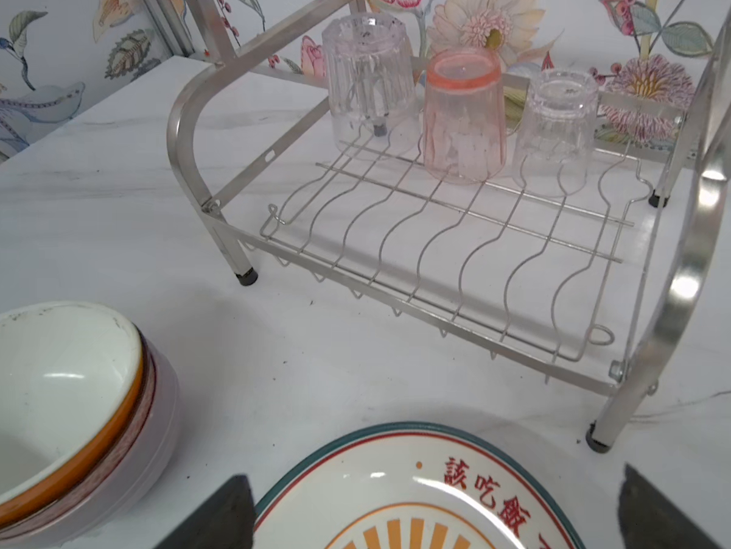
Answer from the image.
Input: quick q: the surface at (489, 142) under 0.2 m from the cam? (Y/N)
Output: N
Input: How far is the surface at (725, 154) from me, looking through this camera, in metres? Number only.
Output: 0.151
